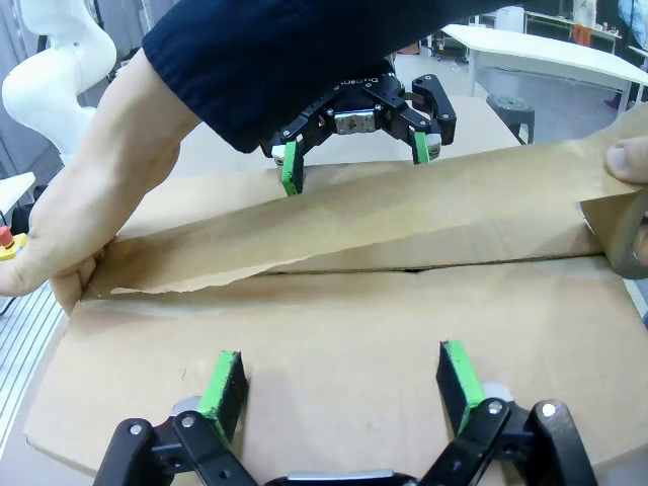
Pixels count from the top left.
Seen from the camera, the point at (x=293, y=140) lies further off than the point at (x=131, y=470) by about 7.5 inches.
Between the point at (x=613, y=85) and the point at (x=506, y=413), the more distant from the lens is the point at (x=613, y=85).
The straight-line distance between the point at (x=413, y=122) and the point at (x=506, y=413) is 8.4 inches.
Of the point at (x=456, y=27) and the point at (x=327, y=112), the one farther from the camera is the point at (x=456, y=27).
